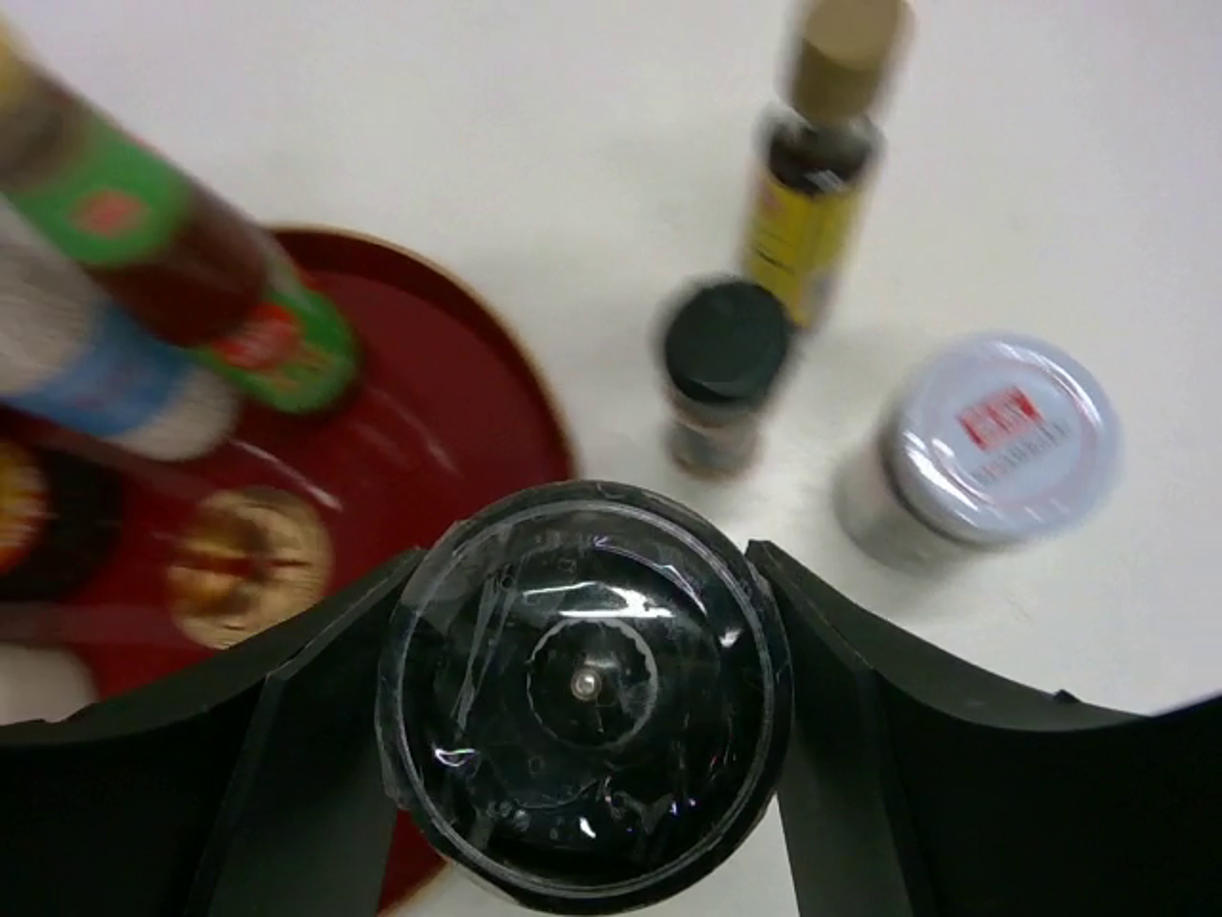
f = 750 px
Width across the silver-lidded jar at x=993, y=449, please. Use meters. 0.060 m
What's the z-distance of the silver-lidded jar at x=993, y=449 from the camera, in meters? 0.212 m
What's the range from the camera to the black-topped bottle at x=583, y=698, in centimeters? 10.9 cm
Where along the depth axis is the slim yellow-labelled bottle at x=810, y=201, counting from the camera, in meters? 0.235 m
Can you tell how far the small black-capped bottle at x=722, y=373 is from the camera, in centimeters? 21.4 cm
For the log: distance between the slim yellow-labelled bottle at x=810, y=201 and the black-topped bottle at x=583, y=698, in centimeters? 18.4 cm
